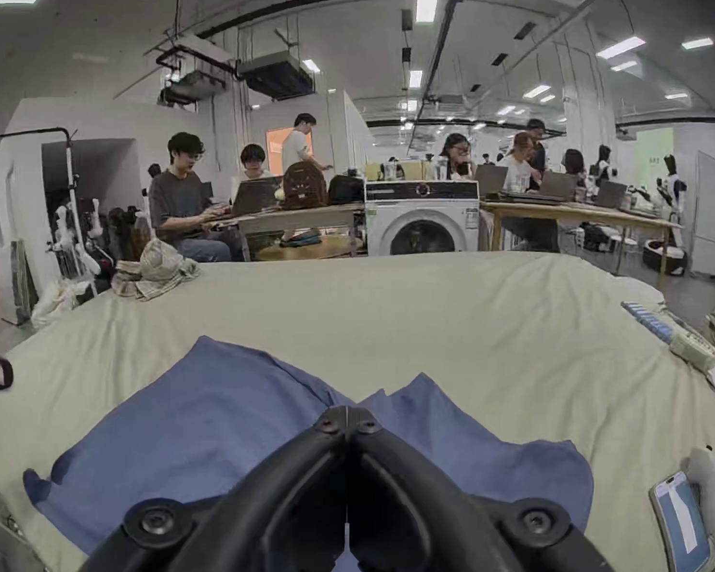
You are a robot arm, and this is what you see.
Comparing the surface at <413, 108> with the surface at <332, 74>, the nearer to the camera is the surface at <332, 74>.
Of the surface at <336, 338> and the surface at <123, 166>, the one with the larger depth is the surface at <123, 166>.
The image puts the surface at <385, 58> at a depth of 5.46 m.
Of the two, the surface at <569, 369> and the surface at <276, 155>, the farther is the surface at <276, 155>.
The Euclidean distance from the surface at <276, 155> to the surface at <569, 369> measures 6.63 m.
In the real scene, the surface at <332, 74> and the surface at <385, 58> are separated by 1.46 m, point to point.
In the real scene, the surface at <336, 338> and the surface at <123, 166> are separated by 5.60 m, point to point.
